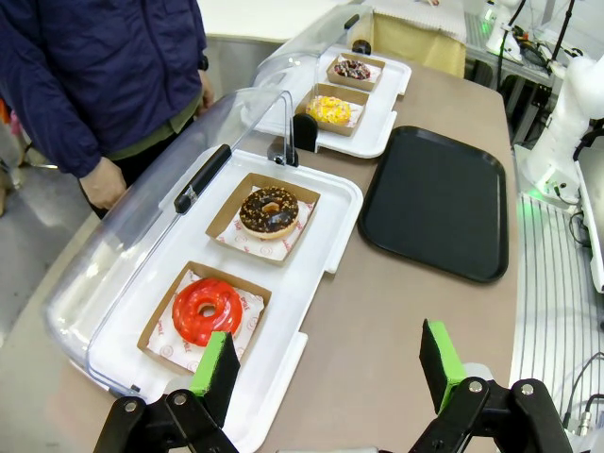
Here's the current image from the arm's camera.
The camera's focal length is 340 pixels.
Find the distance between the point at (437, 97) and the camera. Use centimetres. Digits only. 81.5
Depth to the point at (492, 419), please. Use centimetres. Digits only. 8.4
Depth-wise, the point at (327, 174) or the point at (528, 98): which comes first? point at (327, 174)
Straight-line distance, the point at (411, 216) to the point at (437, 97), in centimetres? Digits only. 45.1
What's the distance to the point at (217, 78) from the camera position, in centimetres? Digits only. 127.1
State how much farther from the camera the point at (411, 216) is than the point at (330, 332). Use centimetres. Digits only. 12.3
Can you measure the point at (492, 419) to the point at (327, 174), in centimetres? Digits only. 52.4
